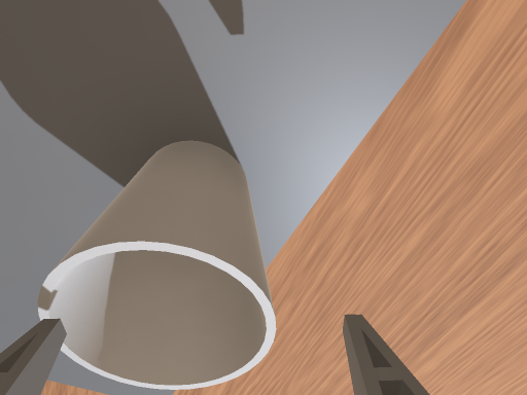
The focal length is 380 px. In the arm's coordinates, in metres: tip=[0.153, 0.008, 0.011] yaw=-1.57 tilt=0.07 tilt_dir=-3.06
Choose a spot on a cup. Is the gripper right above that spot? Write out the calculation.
Cup: at (168, 293)
Where the gripper would land: (224, 175)
Offset right in the picture ≈ -0.023 m
Offset up in the picture ≈ -0.035 m
Picture right, in the arm's axes = (cos(yaw), sin(yaw)) = (cos(-1.57), sin(-1.57)) = (0.001, -1.000)
Picture up, in the arm's axes = (-sin(yaw), cos(yaw)) = (1.000, 0.001)
Move = offset right * picture right + offset up * picture up = -0.023 * (0.001, -1.000) + (-0.035) * (1.000, 0.001) = (-0.035, 0.023) m
Goal = tip + move = (0.153, 0.008) + (-0.035, 0.023) = (0.118, 0.031) m
Distance to move = sqrt((-0.035)^2 + 0.023^2) = 0.042 m
Lined up (within 0.02 m)? 0.042 >= 0.02, so no
